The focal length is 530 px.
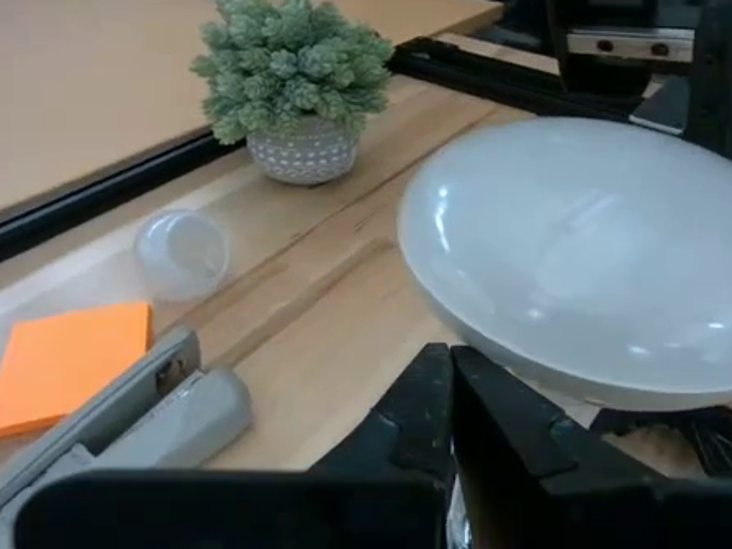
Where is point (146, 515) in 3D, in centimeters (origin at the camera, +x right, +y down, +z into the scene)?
(-1.5, 1.6, 3.5)

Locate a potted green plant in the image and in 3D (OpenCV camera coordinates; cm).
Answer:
(292,71), at (-5.0, -13.9, 36.5)

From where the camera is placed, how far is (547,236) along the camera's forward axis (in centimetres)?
12.1

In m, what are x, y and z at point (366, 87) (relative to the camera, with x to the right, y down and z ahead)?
(0.000, -0.138, 0.391)

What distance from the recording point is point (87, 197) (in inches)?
16.14

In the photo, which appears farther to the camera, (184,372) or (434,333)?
(434,333)

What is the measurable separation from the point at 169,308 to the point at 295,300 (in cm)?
7.8

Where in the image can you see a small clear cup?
[180, 249]

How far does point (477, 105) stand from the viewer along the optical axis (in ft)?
1.90

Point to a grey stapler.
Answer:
[118, 440]

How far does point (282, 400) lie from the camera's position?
28.1 centimetres

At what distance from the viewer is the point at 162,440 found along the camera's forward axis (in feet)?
0.77

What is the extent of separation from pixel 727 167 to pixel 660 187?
0.03 meters

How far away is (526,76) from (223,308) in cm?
46.2

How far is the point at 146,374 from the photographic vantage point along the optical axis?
253 millimetres

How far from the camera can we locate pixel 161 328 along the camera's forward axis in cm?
32.2

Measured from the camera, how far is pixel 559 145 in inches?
5.67

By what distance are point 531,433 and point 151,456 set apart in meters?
0.20

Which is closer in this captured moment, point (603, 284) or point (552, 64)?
point (603, 284)

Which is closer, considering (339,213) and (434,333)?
(434,333)
